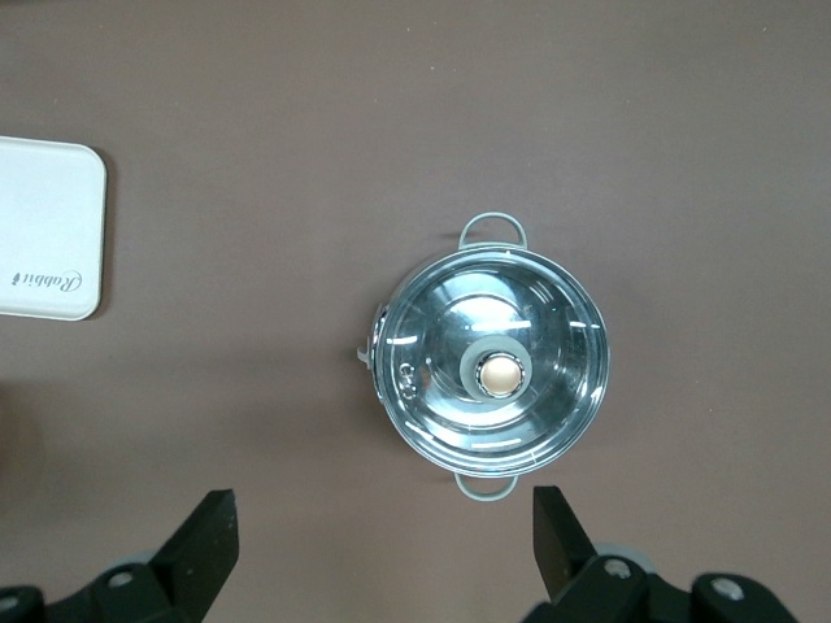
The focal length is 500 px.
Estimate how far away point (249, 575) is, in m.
0.670
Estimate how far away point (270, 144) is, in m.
0.622
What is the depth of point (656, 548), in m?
0.671
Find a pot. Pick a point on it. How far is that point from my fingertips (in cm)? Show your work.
Where the fingertips would meet: at (385, 496), depth ≈ 16.4 cm
Pot: at (492, 367), depth ≈ 46.4 cm
Ahead = object depth - fingertip depth = 46.4 - 16.4 = 30.0 cm
Right of the fingertips ≈ 7.9 cm
Down from the fingertips ≈ -1.0 cm
Distance = √(ahead² + right² + down²) = √(30.0² + 7.9² + (-1.0)²) = 31.0 cm
